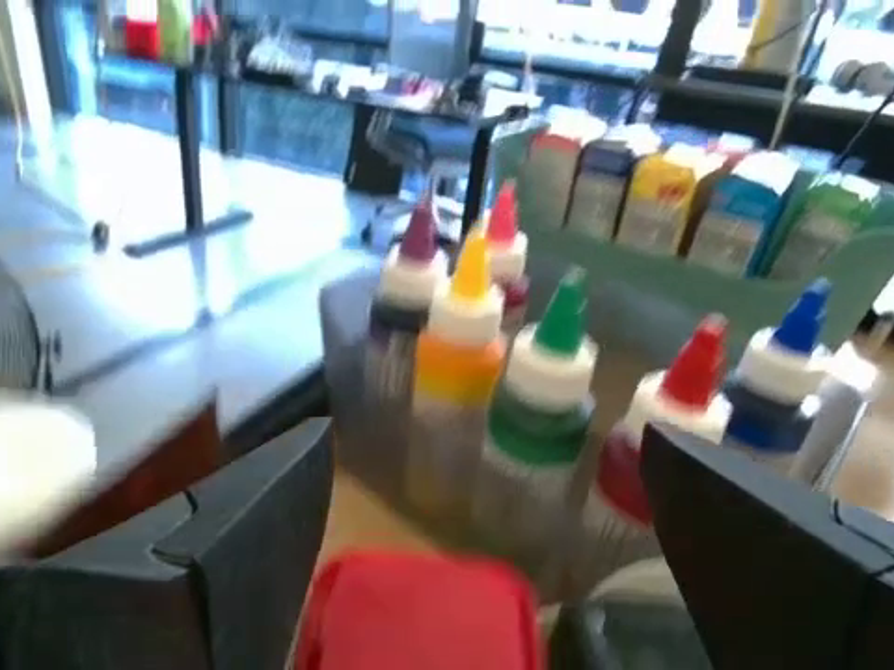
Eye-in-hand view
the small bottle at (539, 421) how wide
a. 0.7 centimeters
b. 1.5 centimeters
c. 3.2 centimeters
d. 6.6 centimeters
c
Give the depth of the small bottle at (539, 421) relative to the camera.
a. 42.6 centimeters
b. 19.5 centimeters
b
